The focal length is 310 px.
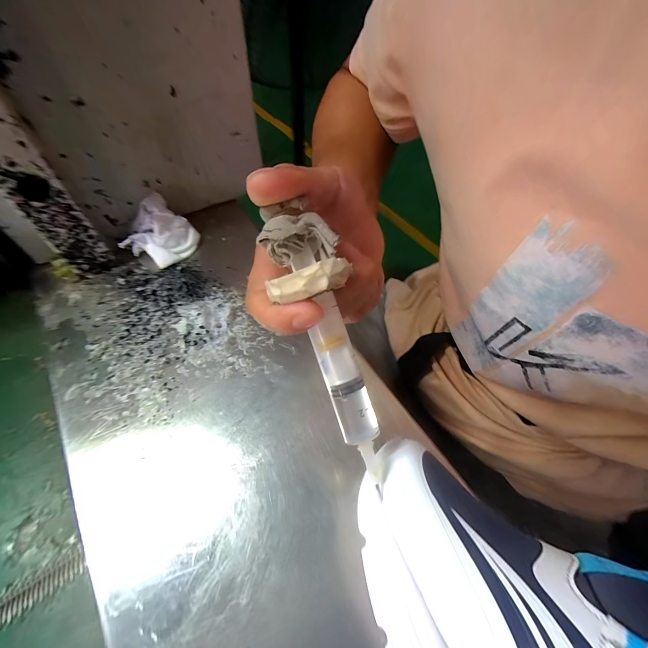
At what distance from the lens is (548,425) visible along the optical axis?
27.3 centimetres

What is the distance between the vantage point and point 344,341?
0.134m

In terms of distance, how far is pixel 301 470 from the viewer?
0.228 m

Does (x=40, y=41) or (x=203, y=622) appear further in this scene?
(x=40, y=41)

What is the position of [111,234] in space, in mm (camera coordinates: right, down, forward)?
(-236, -99, 344)

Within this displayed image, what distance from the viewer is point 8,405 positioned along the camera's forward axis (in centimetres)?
27.3

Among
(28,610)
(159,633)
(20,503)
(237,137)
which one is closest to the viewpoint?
(159,633)

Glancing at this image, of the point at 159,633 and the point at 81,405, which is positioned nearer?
the point at 159,633

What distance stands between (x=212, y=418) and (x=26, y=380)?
19.3cm

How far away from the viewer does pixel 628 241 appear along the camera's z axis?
15.3cm

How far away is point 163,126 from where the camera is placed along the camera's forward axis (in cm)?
29.9

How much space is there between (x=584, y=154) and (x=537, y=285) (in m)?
0.069

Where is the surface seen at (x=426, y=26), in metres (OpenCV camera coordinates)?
(0.061, -0.176, 0.182)

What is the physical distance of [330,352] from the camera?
0.436ft

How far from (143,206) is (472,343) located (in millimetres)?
356

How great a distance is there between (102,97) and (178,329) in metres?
0.202

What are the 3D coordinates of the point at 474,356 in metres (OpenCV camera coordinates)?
(0.141, 0.030, 0.290)

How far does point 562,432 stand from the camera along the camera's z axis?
26.9 centimetres

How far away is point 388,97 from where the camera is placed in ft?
0.806

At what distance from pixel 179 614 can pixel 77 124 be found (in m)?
0.373

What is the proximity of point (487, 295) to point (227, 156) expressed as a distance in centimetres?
31.3

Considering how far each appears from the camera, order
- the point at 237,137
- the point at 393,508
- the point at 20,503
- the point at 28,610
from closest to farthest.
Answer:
the point at 393,508 → the point at 28,610 → the point at 20,503 → the point at 237,137

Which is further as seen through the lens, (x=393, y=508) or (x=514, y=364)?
(x=514, y=364)
